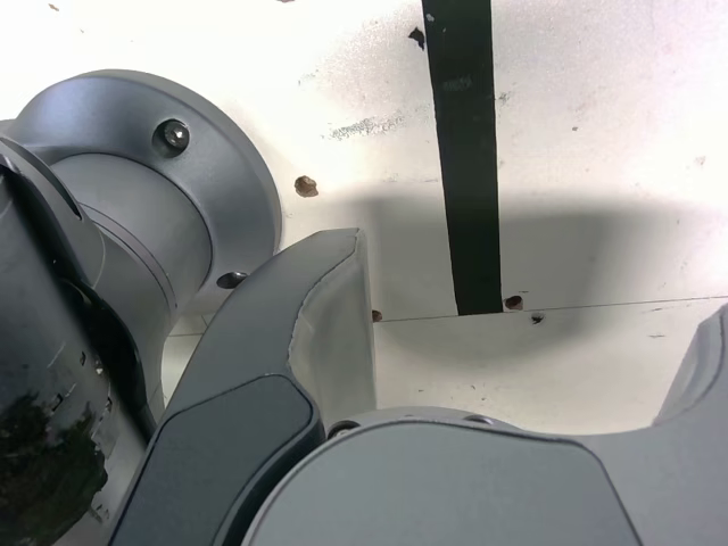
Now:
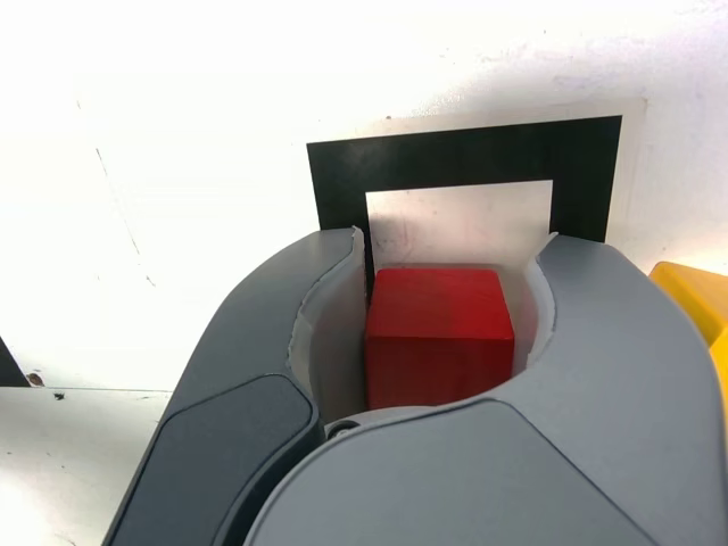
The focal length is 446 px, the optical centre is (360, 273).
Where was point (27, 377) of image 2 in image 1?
[505, 301]
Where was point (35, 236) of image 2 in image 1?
[643, 116]
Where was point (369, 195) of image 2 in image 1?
out of view
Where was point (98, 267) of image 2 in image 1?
[711, 151]
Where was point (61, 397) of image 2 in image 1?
[540, 320]
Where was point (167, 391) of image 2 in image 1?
[694, 300]
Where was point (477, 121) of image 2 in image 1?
out of view
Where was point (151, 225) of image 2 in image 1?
out of view
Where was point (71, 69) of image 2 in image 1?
out of view
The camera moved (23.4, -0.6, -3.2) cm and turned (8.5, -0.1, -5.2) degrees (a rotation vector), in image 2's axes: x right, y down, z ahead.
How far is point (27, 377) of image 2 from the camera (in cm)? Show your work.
In image 1: (505, 301)
Lens distortion: small
Corrected for the turn = (505, 301) rotated by (-8.5, 0.1, 5.2) degrees = (503, 382)
Disparity in x = 503 − 27 = 476 px
Pixels from centre = 503 − 360 = 143 px
Depth = (focal length × move right − pixels from centre × move ahead) ÷ disparity = (446 × 23.4 − 143 × (-3.2)) ÷ 476 = (10436.4 − (-457.6)) ÷ 476 = 10894 ÷ 476 = 22.9 cm
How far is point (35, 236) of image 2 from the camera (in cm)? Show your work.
In image 1: (643, 116)
Lens distortion: small
Corrected for the turn = (643, 116) rotated by (-8.5, 0.1, 5.2) degrees = (644, 212)
Disparity in x = 644 − 35 = 609 px
Pixels from centre = 644 − 360 = 284 px
Depth = (focal length × move right − pixels from centre × move ahead) ÷ disparity = (446 × 23.4 − 284 × (-3.2)) ÷ 609 = (10436.4 − (-908.8)) ÷ 609 = 11345.2 ÷ 609 = 18.6 cm
